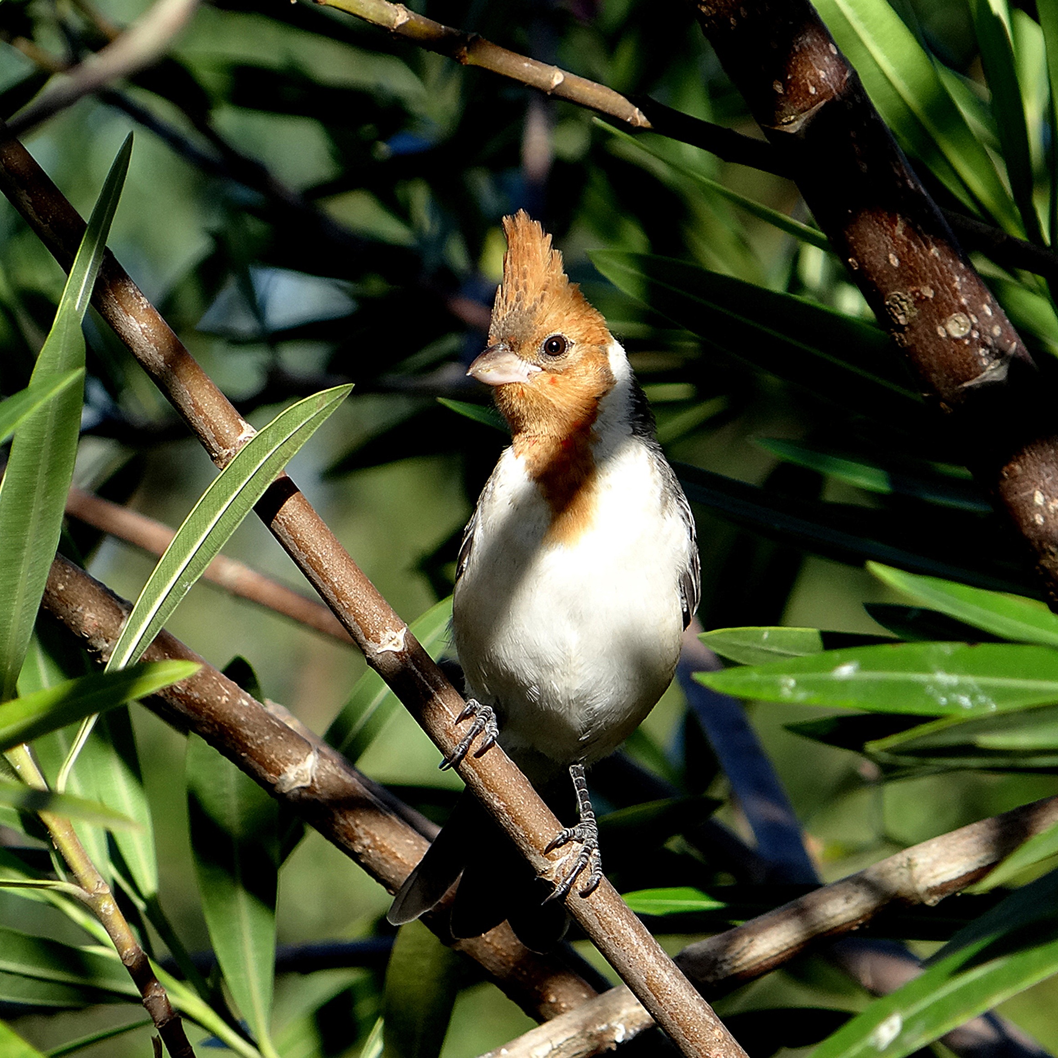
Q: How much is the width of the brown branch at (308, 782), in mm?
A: 15 mm
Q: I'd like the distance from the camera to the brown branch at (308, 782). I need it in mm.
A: 394 mm
